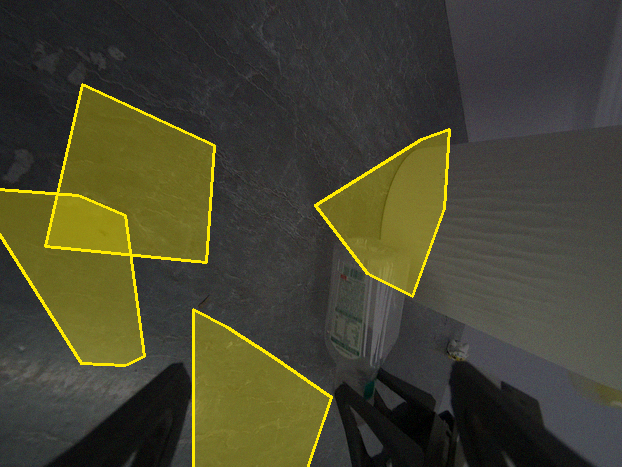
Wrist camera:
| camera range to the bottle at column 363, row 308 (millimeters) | 237 |
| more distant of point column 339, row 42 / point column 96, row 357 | point column 339, row 42 |
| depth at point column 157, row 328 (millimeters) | 174 |
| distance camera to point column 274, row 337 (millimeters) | 248 |
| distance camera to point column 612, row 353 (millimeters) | 204 |
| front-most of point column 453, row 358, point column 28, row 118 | point column 28, row 118 |
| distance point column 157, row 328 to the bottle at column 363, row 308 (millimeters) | 161 |
